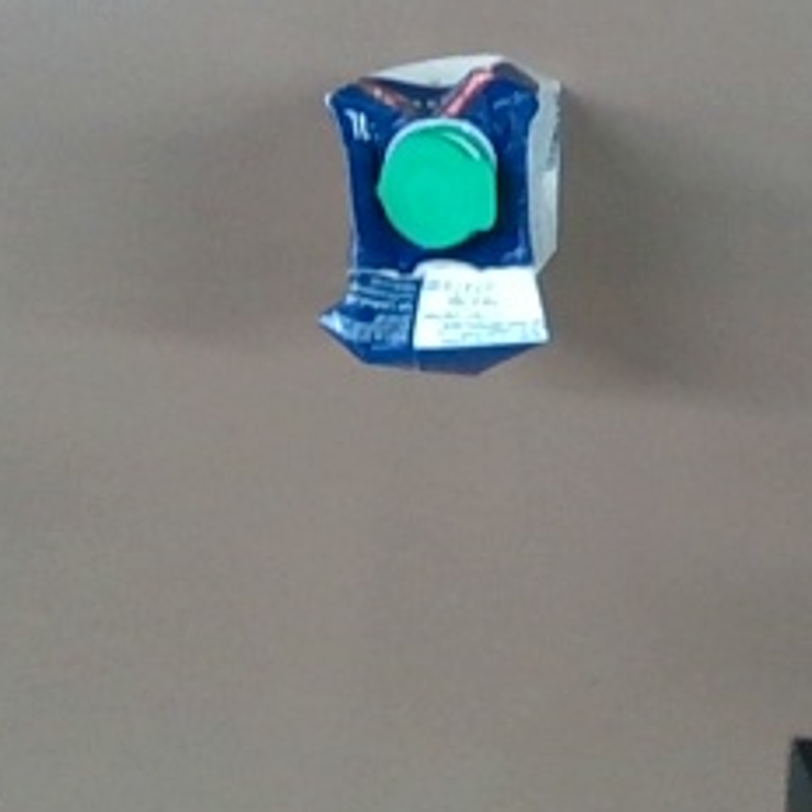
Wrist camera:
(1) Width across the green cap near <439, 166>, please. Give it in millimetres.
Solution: The green cap near <439, 166>: about 32 mm.
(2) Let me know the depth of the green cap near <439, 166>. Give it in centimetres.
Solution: Depth: 35.8 cm.
